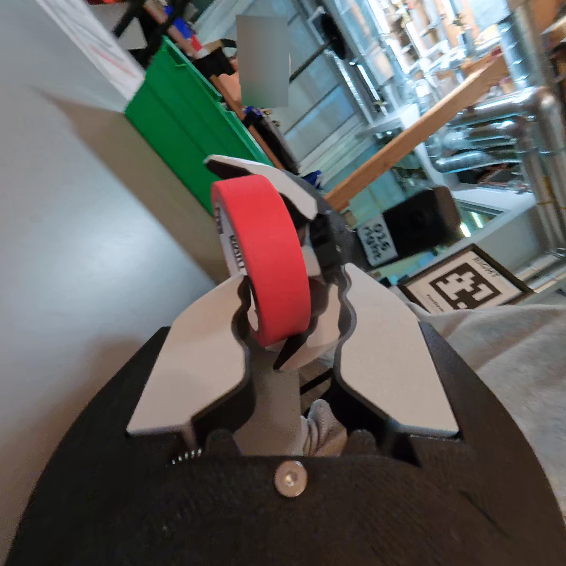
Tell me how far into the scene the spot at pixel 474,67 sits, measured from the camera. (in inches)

120.0 inches

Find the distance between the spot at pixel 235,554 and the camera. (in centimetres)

4.0 centimetres

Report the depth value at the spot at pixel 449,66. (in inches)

102.2 inches

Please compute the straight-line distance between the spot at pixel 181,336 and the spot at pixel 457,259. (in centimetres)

105.5 centimetres

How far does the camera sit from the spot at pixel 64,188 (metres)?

0.198 metres

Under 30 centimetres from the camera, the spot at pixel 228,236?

yes

